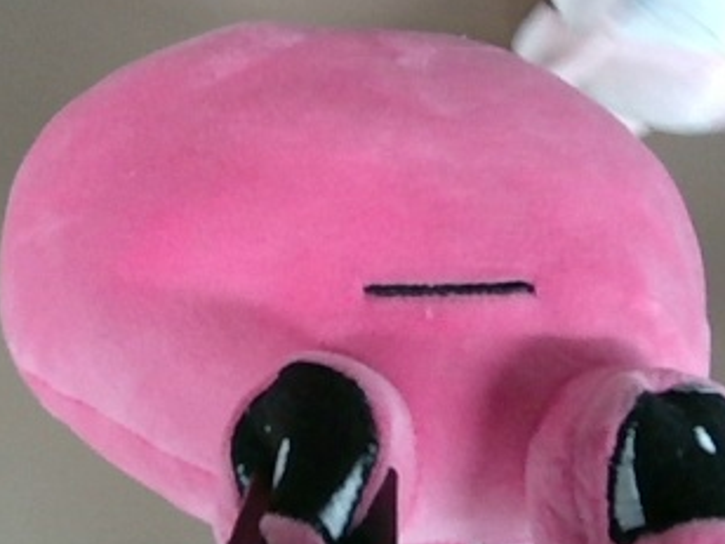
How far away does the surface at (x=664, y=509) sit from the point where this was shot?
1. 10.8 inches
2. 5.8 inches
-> 2. 5.8 inches
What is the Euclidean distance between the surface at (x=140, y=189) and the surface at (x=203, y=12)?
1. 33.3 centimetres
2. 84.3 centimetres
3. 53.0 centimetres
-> 1. 33.3 centimetres
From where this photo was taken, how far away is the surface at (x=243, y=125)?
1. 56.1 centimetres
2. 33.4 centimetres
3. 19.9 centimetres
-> 3. 19.9 centimetres
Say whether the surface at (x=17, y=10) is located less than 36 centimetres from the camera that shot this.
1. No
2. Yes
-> 1. No
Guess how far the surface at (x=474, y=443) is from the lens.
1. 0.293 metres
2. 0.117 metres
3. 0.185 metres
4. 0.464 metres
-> 3. 0.185 metres
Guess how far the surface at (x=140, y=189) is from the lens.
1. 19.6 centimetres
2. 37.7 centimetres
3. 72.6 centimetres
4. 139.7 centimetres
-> 1. 19.6 centimetres
